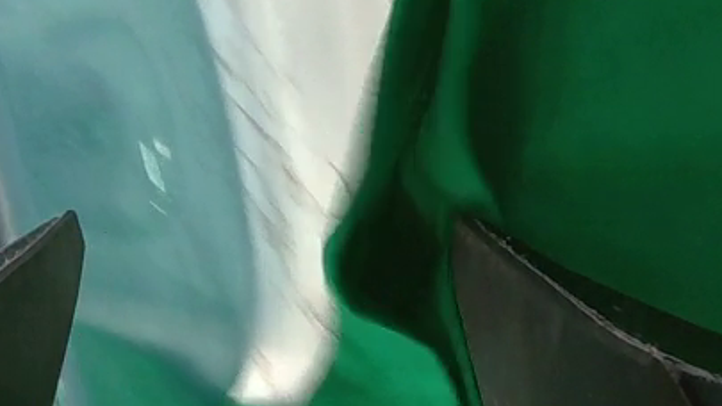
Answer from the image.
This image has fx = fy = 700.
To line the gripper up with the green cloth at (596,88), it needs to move 6 cm right.
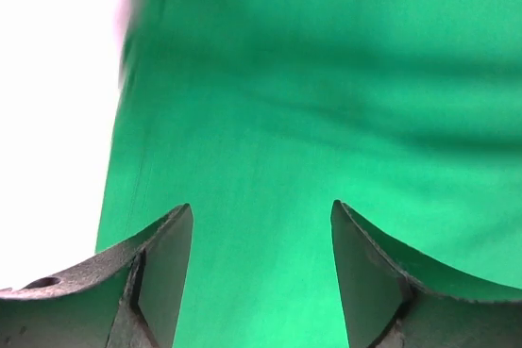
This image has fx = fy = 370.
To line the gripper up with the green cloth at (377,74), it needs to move 6 cm right.
